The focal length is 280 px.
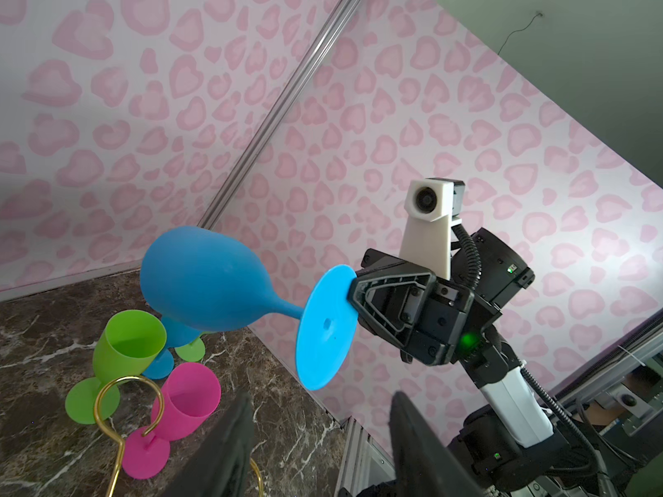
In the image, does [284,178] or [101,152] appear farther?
[284,178]

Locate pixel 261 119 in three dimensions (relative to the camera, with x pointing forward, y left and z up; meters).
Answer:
(0.770, 0.197, 0.336)

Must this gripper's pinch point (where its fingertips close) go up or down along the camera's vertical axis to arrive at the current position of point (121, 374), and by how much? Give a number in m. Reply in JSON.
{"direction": "down", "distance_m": 0.120}

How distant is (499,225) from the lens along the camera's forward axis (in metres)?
0.727

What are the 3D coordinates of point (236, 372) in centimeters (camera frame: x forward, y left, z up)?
(68.7, 24.0, -29.2)

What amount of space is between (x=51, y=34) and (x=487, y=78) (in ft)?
2.663

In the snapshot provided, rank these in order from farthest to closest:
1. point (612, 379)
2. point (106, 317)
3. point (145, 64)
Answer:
point (612, 379) > point (106, 317) > point (145, 64)

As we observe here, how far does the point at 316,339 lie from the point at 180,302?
0.360 feet

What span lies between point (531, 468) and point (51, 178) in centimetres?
81.4

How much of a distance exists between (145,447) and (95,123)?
0.502m

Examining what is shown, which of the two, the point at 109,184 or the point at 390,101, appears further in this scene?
the point at 390,101

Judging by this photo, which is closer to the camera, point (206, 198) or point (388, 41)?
point (388, 41)

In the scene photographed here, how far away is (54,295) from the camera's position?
0.515 m

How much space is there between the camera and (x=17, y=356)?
0.416m

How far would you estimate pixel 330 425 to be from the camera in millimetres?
783

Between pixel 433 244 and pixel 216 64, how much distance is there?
21.25 inches

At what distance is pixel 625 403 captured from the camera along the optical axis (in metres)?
0.663

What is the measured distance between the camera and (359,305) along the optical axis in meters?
0.200

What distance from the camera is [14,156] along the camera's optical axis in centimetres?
36.7

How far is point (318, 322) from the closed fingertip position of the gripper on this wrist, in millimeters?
73

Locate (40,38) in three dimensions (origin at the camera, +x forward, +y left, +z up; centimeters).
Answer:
(31.6, 34.7, 23.5)

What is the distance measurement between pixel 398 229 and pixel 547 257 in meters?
0.361

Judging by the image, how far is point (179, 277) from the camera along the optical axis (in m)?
0.201

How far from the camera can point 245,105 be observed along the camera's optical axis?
67.9 centimetres

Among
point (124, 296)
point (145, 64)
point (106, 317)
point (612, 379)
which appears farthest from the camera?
point (612, 379)

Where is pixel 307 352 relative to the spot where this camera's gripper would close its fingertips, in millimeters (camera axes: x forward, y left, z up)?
(68, 9, -6)

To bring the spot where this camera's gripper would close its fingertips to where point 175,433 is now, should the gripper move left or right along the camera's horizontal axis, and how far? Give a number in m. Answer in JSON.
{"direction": "left", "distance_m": 0.220}
